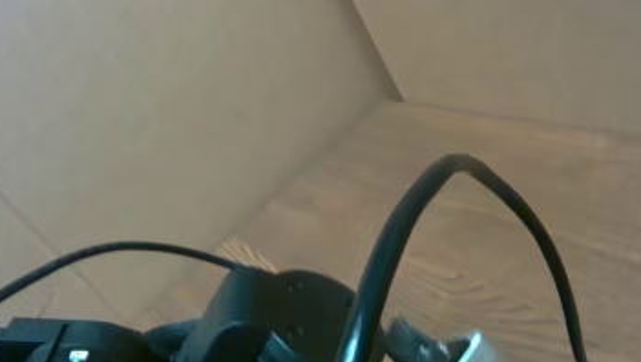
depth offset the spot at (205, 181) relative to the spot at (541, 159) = 27.8 cm
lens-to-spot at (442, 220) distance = 73.9 cm
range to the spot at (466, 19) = 77.5 cm
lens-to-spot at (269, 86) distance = 102.4 cm
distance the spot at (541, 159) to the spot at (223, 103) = 51.9 cm
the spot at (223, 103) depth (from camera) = 99.2 cm
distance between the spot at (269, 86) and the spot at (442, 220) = 42.8 cm
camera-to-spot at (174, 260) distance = 100.0 cm
